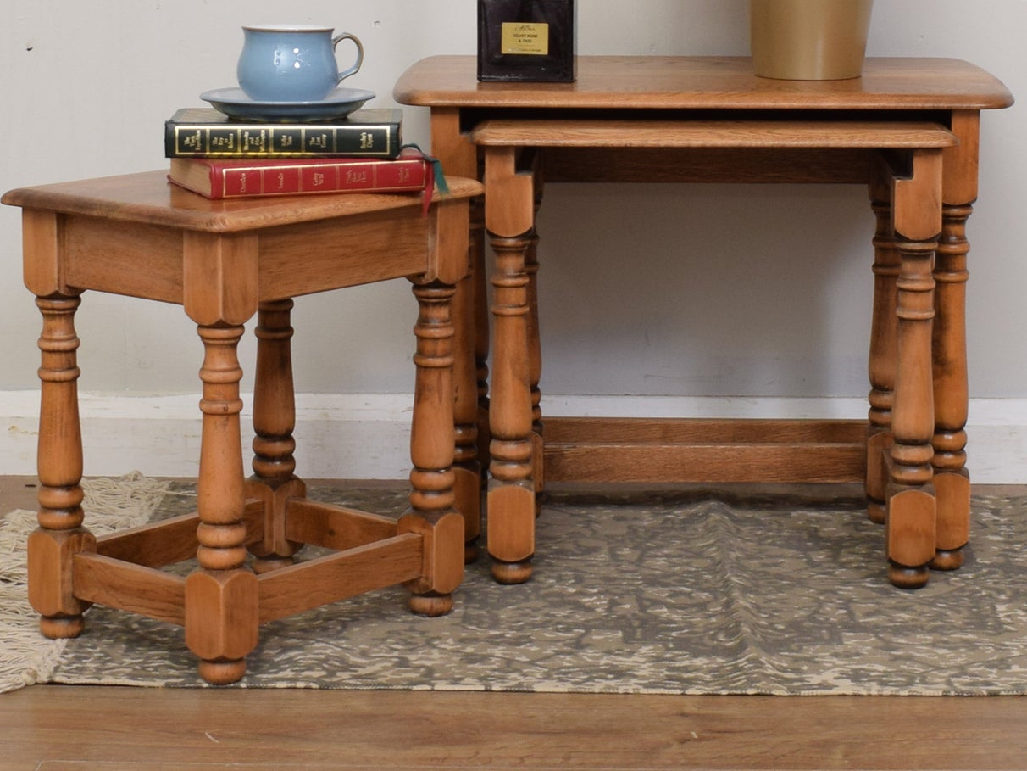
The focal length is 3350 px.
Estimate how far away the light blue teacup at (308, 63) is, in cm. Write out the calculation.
Edge pixels: (238, 62), (362, 62)
Physical size ≈ 10.8 cm
Size in pixels = 362 - 238 = 124 px
Distance from the camera = focal length · physical size / size in pixels = 3350 · 10.8 / 124 = 291.8 cm
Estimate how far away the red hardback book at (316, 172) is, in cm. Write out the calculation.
Edge pixels: (169, 177), (431, 174)
Physical size ≈ 22.2 cm
Size in pixels = √((431 - 169)² + (177 - 174)²) = 262 px
Distance from the camera = focal length · physical size / size in pixels = 3350 · 22.2 / 262 = 283.9 cm
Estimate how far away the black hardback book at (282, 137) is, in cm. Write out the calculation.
Edge pixels: (164, 132), (400, 132)
Physical size ≈ 20.2 cm
Size in pixels = 400 - 164 = 236 px
Distance from the camera = focal length · physical size / size in pixels = 3350 · 20.2 / 236 = 286.7 cm
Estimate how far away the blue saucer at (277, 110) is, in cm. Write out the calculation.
Edge pixels: (200, 97), (375, 97)
Physical size ≈ 15.1 cm
Size in pixels = 375 - 200 = 175 px
Distance from the camera = focal length · physical size / size in pixels = 3350 · 15.1 / 175 = 289.1 cm
